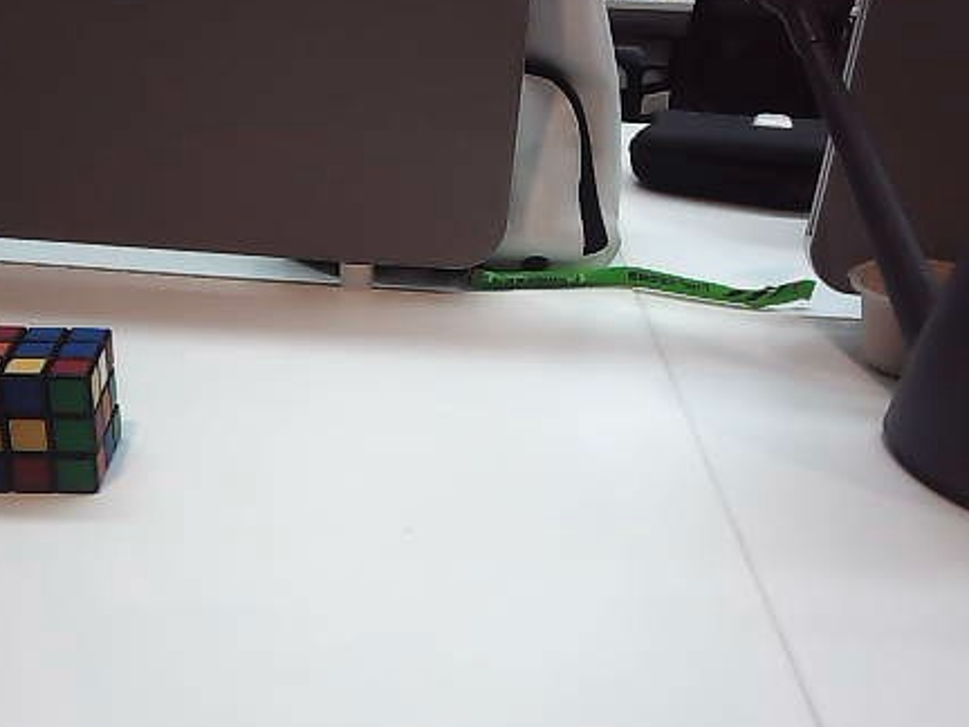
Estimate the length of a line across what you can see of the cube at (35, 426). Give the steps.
Physical size ≈ 7.6 cm
Edge pixels: (35, 328), (35, 492)
Size in pixels = 492 − 328 = 164 px
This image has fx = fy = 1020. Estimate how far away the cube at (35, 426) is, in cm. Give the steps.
Distance from the camera = focal length × physical size ÷ size in pixels = 1020 × 7.6 ÷ 164 = 47.3 cm
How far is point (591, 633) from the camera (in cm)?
38.2
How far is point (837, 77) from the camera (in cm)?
59.1
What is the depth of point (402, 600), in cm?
39.6
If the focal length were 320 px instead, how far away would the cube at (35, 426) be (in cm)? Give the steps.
Distance from the camera = focal length × physical size ÷ size in pixels = 320 × 7.6 ÷ 164 = 14.8 cm
